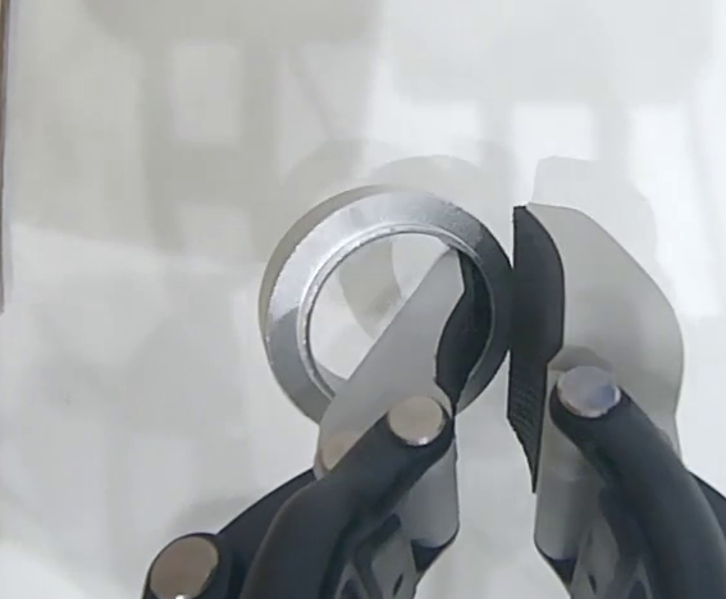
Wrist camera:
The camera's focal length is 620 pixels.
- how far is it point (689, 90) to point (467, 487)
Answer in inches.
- approx 4.5 in
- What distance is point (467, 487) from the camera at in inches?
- Depth: 6.7 in.
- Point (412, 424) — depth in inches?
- Around 3.2 in.
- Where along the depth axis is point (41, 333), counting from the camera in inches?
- Close to 8.0 in.
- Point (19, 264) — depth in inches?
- Maybe 7.8 in.
